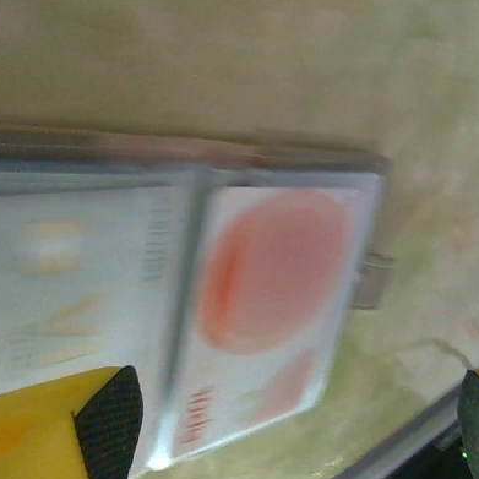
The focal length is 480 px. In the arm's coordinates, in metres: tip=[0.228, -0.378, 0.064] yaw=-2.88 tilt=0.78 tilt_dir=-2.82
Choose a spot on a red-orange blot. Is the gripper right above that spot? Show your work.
Red-orange blot: at (275, 264)
Going straight down, the gripper lands at: (193, 280)
Gap right in the picture ≈ 0.026 m
Gap up in the picture ≈ -0.006 m, after correcting for the viewing angle (in raw pixels, the point is above the landing spot)
Picture right, in the arm's axes = (cos(yaw), sin(yaw)) = (cos(-2.88), sin(-2.88)) = (-0.966, -0.259)
Picture up, in the arm's axes = (-sin(yaw), cos(yaw)) = (0.259, -0.966)
Move = gap right · picture right + gap up · picture up = 0.026 · (-0.966, -0.259) + (-0.006) · (0.259, -0.966) = (-0.027, -0.001) m
New position = tip + move = (0.228, -0.378) + (-0.027, -0.001) = (0.201, -0.379) m
Distance to move = √((-0.027)² + (-0.001)²) = 0.027 m
Lined up (within 0.02 m)? 0.027 ≥ 0.02, so no
